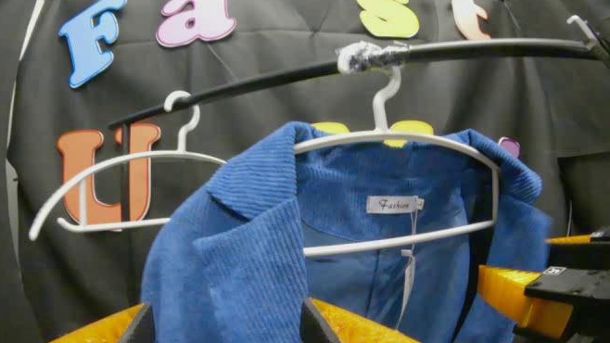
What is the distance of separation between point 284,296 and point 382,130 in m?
0.15

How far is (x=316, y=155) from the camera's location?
220mm

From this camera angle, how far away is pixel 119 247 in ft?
1.90

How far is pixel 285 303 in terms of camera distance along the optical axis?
0.16 meters

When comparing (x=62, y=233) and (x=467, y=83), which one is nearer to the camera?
(x=62, y=233)

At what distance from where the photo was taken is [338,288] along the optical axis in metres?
0.22

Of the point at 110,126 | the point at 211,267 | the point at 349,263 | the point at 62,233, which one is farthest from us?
the point at 62,233

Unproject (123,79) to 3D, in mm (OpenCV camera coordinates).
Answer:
(-433, -270, 600)

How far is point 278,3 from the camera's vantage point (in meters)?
0.65

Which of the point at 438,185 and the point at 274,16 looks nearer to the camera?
the point at 438,185

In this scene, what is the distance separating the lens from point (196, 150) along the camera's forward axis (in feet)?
2.00

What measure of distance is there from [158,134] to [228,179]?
0.51m

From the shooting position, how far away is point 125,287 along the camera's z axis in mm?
579

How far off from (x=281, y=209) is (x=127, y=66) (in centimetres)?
68.4

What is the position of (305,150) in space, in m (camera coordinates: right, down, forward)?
(0.001, -0.017, 0.210)

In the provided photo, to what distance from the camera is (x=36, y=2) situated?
508 mm

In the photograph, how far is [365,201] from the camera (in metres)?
0.23

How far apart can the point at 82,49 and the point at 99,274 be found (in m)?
0.70

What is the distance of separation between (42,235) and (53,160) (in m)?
0.24

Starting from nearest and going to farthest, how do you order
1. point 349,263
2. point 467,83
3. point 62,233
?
point 349,263 < point 62,233 < point 467,83

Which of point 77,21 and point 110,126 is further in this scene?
point 77,21

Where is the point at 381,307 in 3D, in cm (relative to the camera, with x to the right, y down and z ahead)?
(7.4, 13.2, 23.1)

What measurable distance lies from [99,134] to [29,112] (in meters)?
0.27
